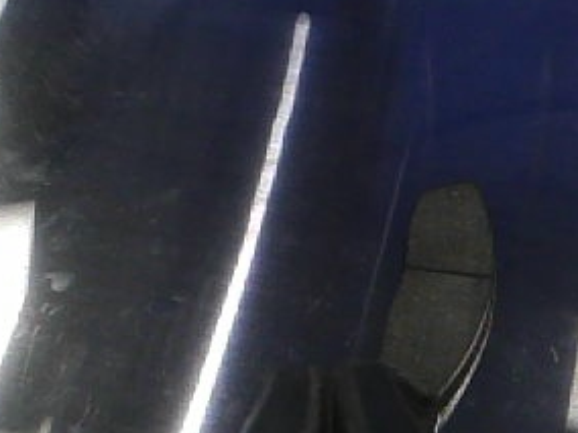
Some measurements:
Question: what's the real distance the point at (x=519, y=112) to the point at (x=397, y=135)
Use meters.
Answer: 0.058

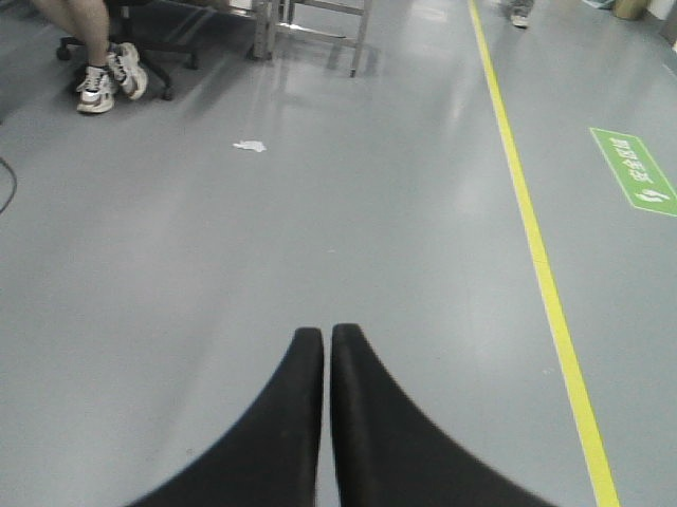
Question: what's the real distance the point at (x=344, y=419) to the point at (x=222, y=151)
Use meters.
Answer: 2.038

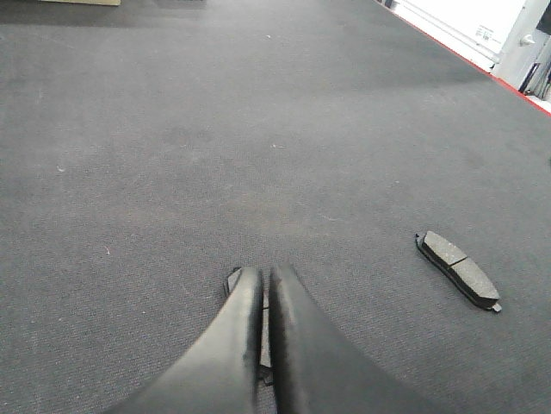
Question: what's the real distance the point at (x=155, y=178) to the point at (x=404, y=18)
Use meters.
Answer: 1.001

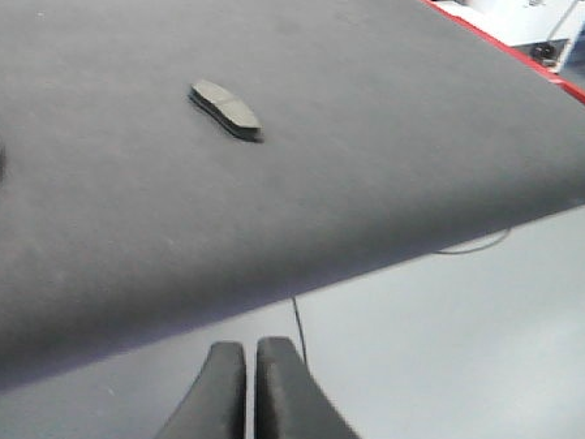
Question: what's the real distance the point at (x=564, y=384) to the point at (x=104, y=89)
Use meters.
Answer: 1.195

